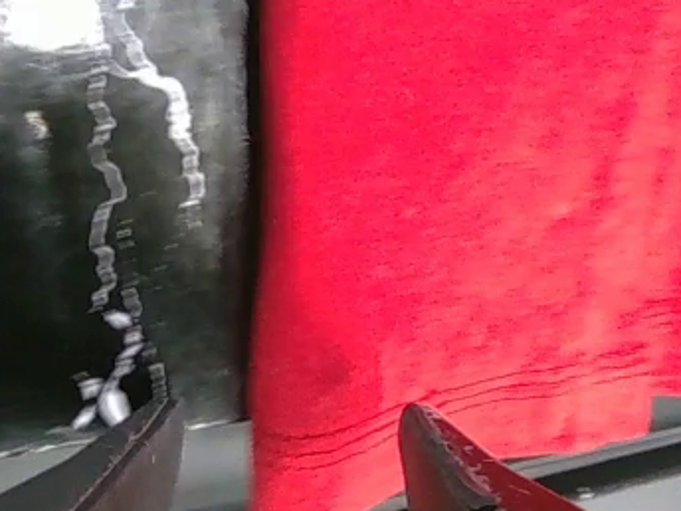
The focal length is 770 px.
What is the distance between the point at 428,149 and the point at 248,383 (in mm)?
58

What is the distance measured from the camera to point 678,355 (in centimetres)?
20.7

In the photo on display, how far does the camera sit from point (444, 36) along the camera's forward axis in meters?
0.145

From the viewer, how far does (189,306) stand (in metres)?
0.144

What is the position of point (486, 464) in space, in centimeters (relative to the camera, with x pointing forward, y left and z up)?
(11.1, -2.1, -3.0)

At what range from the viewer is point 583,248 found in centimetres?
18.2

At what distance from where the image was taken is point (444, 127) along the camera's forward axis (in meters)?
0.152

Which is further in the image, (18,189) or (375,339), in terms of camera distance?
(375,339)

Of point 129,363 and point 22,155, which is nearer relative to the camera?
point 22,155

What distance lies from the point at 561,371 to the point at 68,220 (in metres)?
0.121

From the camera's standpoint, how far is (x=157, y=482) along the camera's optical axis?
133mm

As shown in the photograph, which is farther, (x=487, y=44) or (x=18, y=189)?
(x=487, y=44)

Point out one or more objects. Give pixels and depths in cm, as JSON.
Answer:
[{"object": "dark red shirt", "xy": [549, 143], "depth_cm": 16.7}]

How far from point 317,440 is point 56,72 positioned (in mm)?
83

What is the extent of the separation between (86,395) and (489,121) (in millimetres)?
94

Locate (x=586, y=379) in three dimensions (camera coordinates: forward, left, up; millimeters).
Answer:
(193, -61, -31)

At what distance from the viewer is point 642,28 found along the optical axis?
16.9 cm

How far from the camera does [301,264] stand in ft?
0.466
